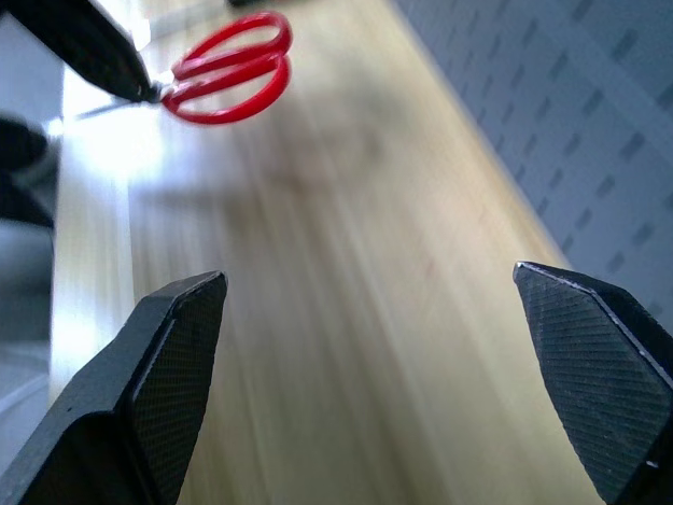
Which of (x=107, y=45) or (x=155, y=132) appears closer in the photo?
(x=107, y=45)

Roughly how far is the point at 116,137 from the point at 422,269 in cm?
23.6

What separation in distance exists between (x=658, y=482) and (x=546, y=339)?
3.2 cm

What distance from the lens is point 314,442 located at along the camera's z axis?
0.193 metres

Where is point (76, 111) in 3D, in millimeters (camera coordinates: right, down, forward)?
(-199, -109, 323)

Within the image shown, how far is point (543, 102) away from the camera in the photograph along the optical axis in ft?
0.639

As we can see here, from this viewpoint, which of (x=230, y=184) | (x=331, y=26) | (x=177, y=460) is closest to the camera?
(x=177, y=460)

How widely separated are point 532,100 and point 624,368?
171 millimetres

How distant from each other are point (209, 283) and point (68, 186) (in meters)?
0.257

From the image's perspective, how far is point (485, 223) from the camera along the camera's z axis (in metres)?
0.235

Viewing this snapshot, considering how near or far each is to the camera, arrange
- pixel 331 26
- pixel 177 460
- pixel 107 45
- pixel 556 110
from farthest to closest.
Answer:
pixel 331 26 > pixel 107 45 > pixel 556 110 > pixel 177 460

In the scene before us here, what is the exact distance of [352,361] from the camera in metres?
0.209

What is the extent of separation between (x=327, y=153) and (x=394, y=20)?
0.136 metres

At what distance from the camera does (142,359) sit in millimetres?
64

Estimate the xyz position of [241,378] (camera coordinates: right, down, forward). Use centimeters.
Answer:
(-4.7, 6.3, 21.2)

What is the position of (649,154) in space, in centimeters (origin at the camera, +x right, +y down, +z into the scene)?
(10.9, -3.4, 14.7)

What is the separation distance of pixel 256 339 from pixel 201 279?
13.5 centimetres

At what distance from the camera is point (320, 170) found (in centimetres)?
26.6

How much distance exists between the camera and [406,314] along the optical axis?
0.710 feet

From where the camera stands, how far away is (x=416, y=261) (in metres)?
0.230

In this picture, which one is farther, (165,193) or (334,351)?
(165,193)

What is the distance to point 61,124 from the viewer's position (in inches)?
12.53

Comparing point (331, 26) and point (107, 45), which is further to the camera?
point (331, 26)
